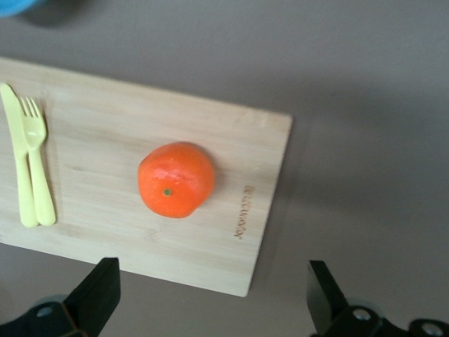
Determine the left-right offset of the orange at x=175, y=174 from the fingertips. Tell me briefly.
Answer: Roughly 1.7 inches to the left for the orange at x=175, y=174.
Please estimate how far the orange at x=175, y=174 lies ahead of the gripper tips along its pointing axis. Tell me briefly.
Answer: About 5.3 inches.
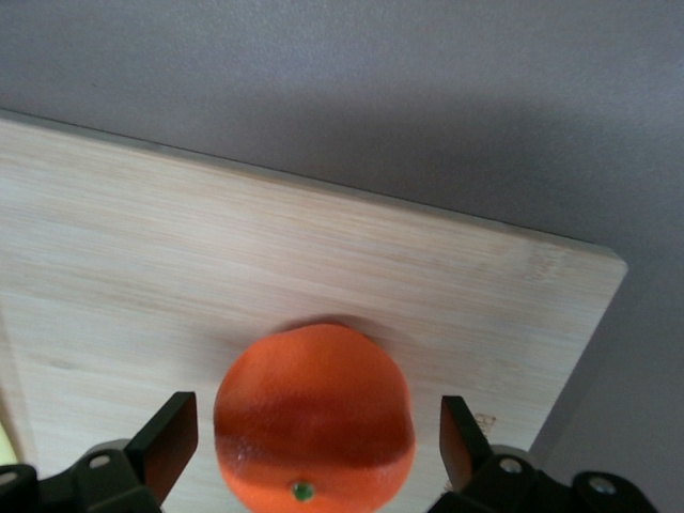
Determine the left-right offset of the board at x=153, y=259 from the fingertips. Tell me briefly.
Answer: Roughly 2.6 inches to the left for the board at x=153, y=259.
